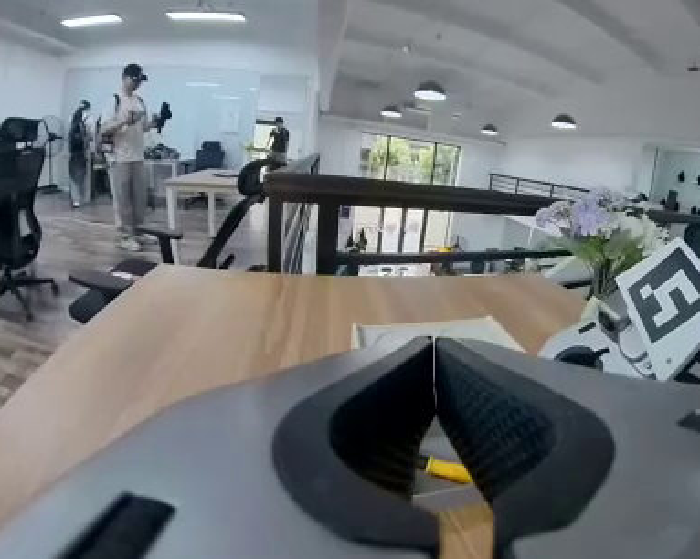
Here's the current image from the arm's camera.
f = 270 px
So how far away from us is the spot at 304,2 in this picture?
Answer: Estimated at 121.5 in.
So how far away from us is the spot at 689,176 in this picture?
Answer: Estimated at 98.0 in.
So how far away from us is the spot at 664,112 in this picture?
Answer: Estimated at 91.5 in.
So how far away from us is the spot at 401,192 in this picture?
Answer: Estimated at 29.8 in.
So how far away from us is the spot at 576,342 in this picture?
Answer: Estimated at 7.5 in.
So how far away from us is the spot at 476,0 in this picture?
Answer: Estimated at 91.6 in.
